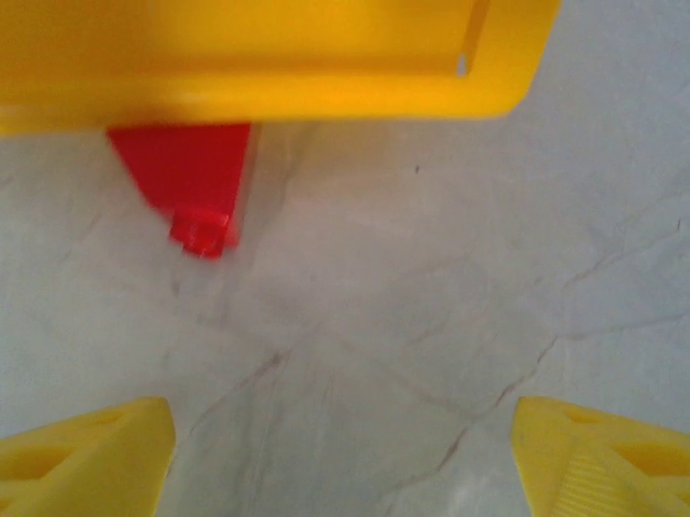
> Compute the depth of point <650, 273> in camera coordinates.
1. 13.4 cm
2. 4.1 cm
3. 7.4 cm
1
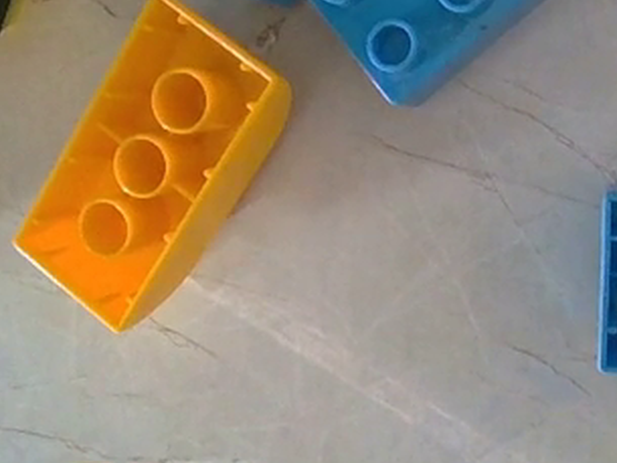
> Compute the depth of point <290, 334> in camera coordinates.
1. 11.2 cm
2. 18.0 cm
2
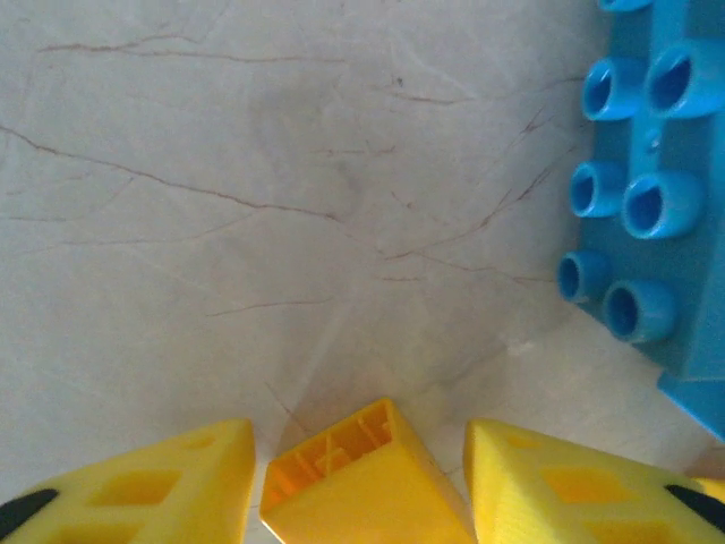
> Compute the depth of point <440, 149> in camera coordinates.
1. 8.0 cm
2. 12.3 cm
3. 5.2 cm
1
